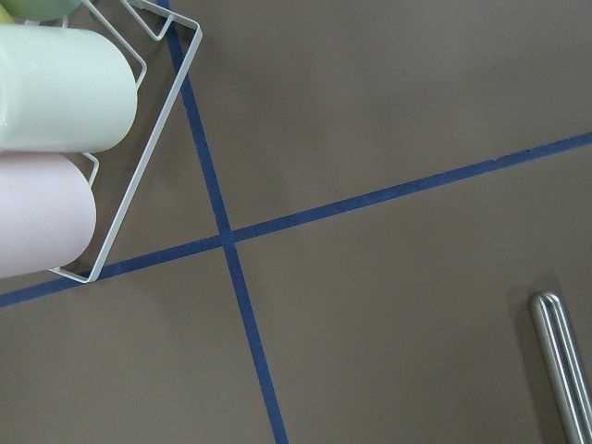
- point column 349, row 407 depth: 13.7 in
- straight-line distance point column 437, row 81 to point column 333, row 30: 3.9 in
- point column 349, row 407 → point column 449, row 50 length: 12.2 in
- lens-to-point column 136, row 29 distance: 14.1 in
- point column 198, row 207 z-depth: 13.9 in
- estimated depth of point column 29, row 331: 13.5 in
